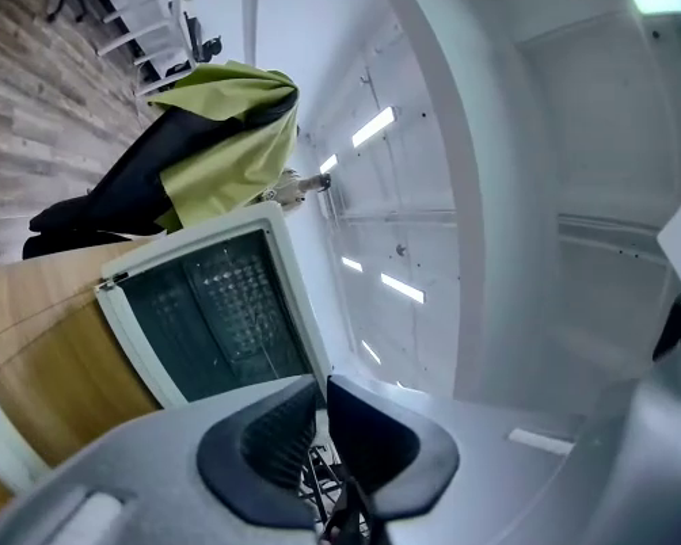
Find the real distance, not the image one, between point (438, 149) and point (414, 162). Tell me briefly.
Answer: Straight line: 1.6 feet.
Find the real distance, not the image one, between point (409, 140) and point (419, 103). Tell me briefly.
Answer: Straight line: 1.8 feet.
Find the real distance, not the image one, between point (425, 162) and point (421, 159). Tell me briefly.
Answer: Straight line: 0.3 feet.
